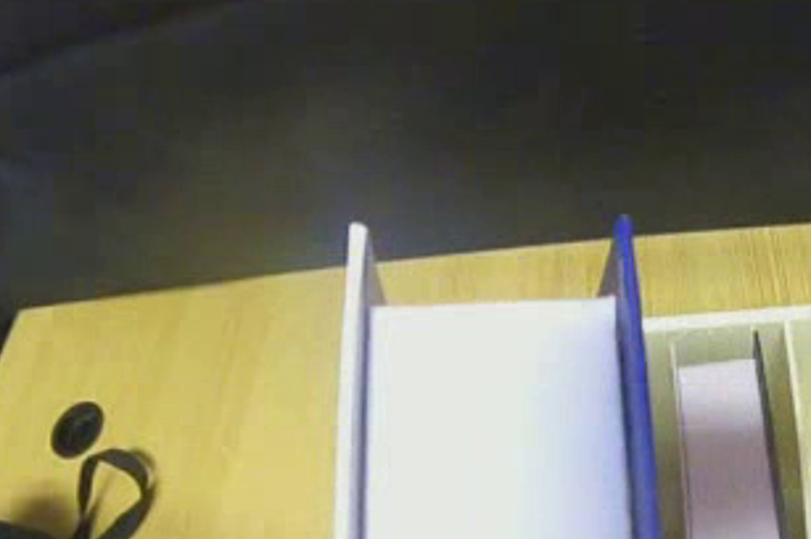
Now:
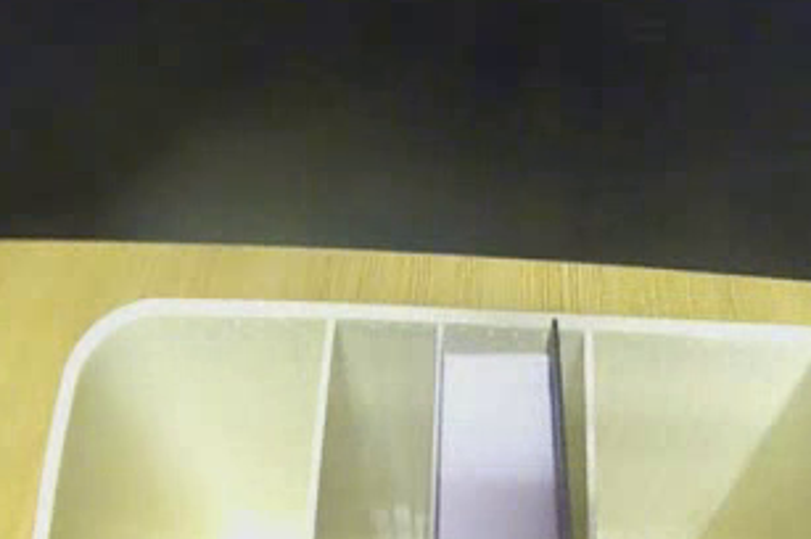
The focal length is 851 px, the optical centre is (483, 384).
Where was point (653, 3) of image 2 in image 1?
[794, 20]
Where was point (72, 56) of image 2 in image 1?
[305, 131]
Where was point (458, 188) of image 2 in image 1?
[663, 181]
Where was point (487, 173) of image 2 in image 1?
[685, 166]
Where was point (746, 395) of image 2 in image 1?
out of view
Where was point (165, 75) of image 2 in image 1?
[390, 133]
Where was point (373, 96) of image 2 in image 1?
[575, 124]
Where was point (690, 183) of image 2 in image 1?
out of view
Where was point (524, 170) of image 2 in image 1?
[716, 160]
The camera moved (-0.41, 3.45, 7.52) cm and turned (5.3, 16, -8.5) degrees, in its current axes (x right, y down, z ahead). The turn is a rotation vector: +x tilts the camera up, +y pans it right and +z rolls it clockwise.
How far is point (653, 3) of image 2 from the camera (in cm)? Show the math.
Same point in image 1: (794, 20)
Lens distortion: too large to triangulate
Estimated depth ≈ 30.7 cm
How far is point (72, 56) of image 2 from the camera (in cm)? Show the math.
Same point in image 1: (305, 131)
Lens distortion: too large to triangulate
Estimated depth ≈ 34.0 cm
